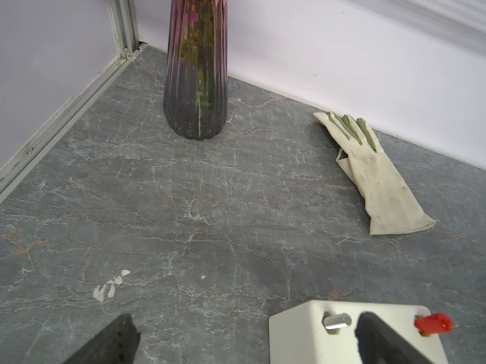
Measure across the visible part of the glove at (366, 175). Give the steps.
Actual span ~ 24.9 cm
Opposite edges: (322, 112), (406, 233)
Apparent span = sqrt((406 - 322)**2 + (233 - 112)**2) = 147 px
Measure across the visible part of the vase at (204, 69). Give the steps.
Actual span ~ 8.1 cm
Opposite edges: (166, 69), (226, 69)
Apparent span = 226 - 166 = 60 px
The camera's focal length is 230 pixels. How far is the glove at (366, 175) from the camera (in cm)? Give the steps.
Distance from the camera = focal length * actual span / apparent span = 230 * 24.9 / 147 = 39.0 cm
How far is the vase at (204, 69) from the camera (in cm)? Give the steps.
Distance from the camera = focal length * actual span / apparent span = 230 * 8.1 / 60 = 31.1 cm
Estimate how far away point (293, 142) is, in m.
0.421
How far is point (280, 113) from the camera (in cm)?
45.5
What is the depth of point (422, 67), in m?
0.427
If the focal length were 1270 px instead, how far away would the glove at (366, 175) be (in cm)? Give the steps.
Distance from the camera = focal length * actual span / apparent span = 1270 * 24.9 / 147 = 215.1 cm
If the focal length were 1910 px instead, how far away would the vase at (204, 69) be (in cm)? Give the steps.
Distance from the camera = focal length * actual span / apparent span = 1910 * 8.1 / 60 = 257.9 cm
